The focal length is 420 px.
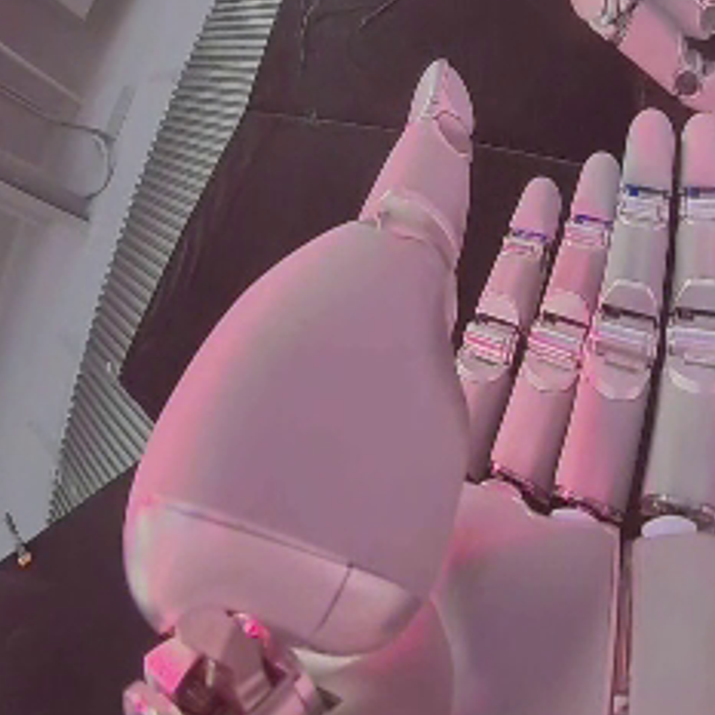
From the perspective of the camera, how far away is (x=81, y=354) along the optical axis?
143.3 centimetres

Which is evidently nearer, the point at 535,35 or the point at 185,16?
the point at 535,35

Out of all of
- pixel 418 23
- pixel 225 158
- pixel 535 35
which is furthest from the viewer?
pixel 225 158

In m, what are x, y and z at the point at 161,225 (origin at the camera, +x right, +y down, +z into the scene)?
(-0.673, -0.330, 1.293)

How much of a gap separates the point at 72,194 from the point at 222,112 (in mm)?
898

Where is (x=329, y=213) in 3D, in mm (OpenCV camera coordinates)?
(-62, -247, 866)

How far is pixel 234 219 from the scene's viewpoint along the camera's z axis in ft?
3.298

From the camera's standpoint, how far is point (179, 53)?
145.9 cm

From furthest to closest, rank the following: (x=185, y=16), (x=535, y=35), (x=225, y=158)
1. (x=185, y=16)
2. (x=225, y=158)
3. (x=535, y=35)

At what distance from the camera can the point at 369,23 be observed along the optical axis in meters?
0.885

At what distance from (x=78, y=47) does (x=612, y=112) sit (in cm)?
232.4

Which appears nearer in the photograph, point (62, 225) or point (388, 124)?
point (388, 124)

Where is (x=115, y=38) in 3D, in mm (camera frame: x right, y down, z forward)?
(-1213, -1146, 1552)

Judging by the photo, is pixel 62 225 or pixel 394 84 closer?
pixel 394 84

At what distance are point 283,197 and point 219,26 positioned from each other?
0.878 metres

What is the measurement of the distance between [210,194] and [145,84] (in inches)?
34.21

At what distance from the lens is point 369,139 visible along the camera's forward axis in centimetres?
84.2

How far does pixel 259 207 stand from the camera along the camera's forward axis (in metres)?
0.968

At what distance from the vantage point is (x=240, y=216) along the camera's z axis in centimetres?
99.5

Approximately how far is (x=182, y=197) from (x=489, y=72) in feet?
3.306

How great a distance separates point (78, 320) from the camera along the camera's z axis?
1.462 meters

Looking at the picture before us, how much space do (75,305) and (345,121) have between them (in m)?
1.301

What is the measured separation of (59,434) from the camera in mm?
1448
